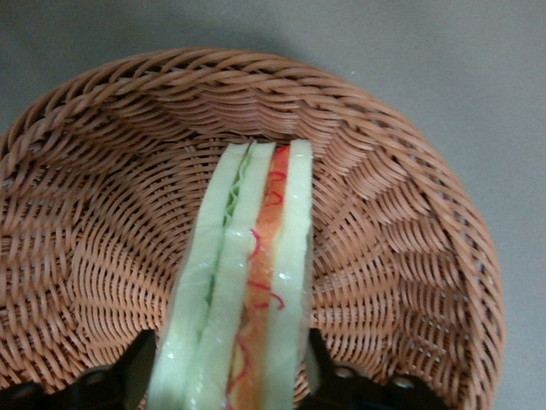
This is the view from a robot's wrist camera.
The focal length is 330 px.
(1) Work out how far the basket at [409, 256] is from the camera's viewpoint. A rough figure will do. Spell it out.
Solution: Nineteen centimetres
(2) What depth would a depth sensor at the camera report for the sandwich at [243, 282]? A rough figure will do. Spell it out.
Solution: Thirteen centimetres
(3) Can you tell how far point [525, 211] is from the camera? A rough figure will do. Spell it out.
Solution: Twenty centimetres
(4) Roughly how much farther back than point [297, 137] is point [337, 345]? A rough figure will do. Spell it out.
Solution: Four centimetres
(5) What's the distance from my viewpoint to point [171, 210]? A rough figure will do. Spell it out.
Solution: Twenty centimetres
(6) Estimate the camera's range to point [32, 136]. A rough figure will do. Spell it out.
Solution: Fifteen centimetres
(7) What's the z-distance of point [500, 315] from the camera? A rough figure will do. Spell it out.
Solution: Sixteen centimetres
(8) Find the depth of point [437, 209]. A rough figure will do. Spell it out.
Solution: Fifteen centimetres
